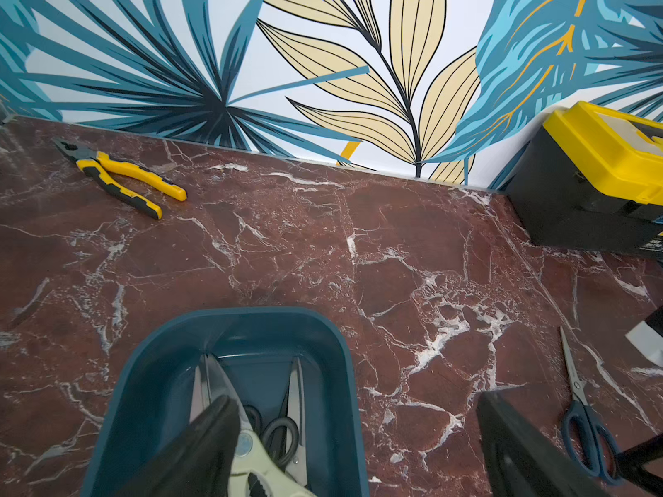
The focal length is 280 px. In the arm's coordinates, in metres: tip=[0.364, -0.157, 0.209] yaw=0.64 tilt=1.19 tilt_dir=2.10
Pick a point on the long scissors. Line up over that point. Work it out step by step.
Long scissors: at (580, 415)
Spot straight below the gripper: (295, 460)
Error right in the image ≈ 0.320 m
Error up in the image ≈ 0.048 m
Image right, in the arm's axes = (cos(yaw), sin(yaw)) = (cos(0.64), sin(0.64)) = (0.802, 0.597)
Image up, in the arm's axes = (-sin(yaw), cos(yaw)) = (-0.597, 0.802)
Move = error right · image right + error up · image up = 0.320 · (0.802, 0.597) + 0.048 · (-0.597, 0.802) = (0.228, 0.230) m
New position = tip + move = (0.364, -0.157) + (0.228, 0.230) = (0.592, 0.073) m
Length of the move = √(0.228² + 0.230²) = 0.324 m
Lined up before moving (within 0.02 m)? 0.324 ≥ 0.02, so no
